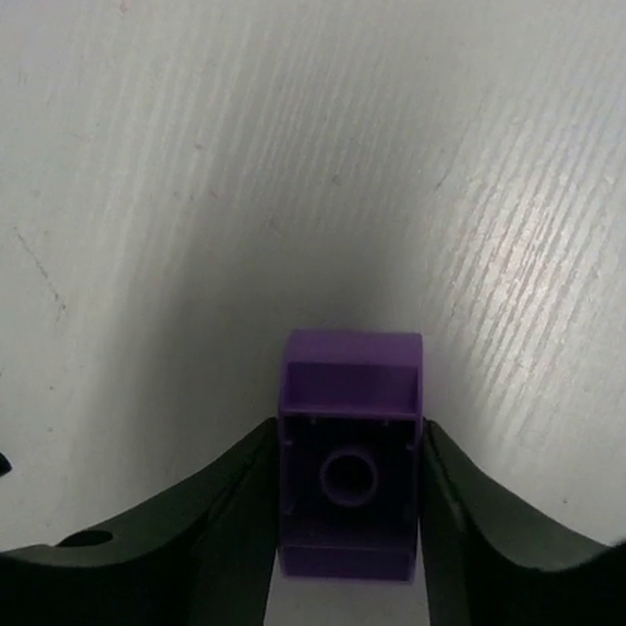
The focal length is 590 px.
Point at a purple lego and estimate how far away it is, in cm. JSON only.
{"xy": [351, 396], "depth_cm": 12.8}
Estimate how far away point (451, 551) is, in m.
0.084
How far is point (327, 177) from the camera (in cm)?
14.2
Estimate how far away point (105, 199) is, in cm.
14.5
